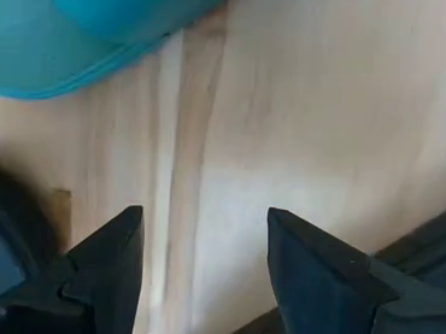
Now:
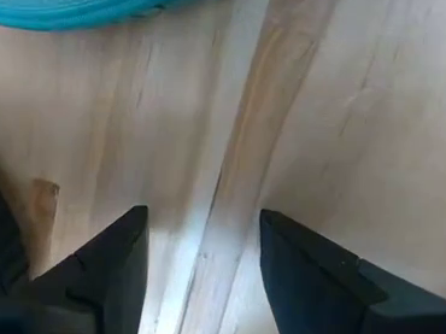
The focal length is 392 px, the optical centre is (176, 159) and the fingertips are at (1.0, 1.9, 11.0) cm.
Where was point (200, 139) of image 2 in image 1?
[156, 148]
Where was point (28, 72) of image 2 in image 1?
[40, 122]
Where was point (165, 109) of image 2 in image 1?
[130, 132]
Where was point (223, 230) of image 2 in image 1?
[183, 201]
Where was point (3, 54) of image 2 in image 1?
[22, 113]
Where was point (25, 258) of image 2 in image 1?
[57, 244]
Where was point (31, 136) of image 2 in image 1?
[50, 162]
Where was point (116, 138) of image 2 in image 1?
[102, 155]
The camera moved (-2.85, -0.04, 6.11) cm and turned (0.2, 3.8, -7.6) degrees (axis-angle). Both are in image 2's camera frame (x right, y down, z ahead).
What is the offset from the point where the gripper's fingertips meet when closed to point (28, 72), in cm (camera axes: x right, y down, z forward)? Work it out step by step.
Match in image 1: (40, 122)
Lens distortion: small
Without the rotation = (40, 122) rotated by (-0.2, -3.8, 7.6) degrees = (17, 103)
Disparity in y = 103 - 72 = 31 px
Pixels from centre = 103 - 159 = -56 px
Depth = (focal length * move down - pixels from centre * move ahead) / disparity = (392 * (-0.04) - (-56) * 6.11) / 31 = (-15.68 - (-342.16)) / 31 = 326.48 / 31 = 10.5 cm
Right of the camera = (x - centre x) * depth / focal length = (28 - 176) * 10.5 / 392 = -4.0 cm
Down from the camera = (y - centre y) * depth / focal length = (72 - 159) * 10.5 / 392 = -2.3 cm
From the fingertips = (right, down, depth) - fingertips = (-4.0, -2.3, 10.5) - (1.0, 1.9, 11.0) = (-5.0, -4.2, -0.5) cm
If I closed now, would that point be between the fingertips? no
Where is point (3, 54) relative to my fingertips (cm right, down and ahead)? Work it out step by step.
Match in image 1: (22, 113)
Lens distortion: small
Without the rotation = (22, 113) rotated by (-0.2, -3.8, 7.6) degrees = (-1, 91)
Disparity in y = 91 - 54 = 37 px
Pixels from centre = 91 - 159 = -68 px
Depth = (focal length * move down - pixels from centre * move ahead) / disparity = (392 * (-0.04) - (-68) * 6.11) / 37 = (-15.68 - (-415.48)) / 37 = 399.8 / 37 = 10.8 cm
Right of the camera = (x - centre x) * depth / focal length = (3 - 176) * 10.8 / 392 = -4.8 cm
Down from the camera = (y - centre y) * depth / focal length = (54 - 159) * 10.8 / 392 = -2.9 cm
From the fingertips = (right, down, depth) - fingertips = (-4.8, -2.9, 10.8) - (1.0, 1.9, 11.0) = (-5.8, -4.8, -0.2) cm
If I closed now, would that point be between the fingertips? no
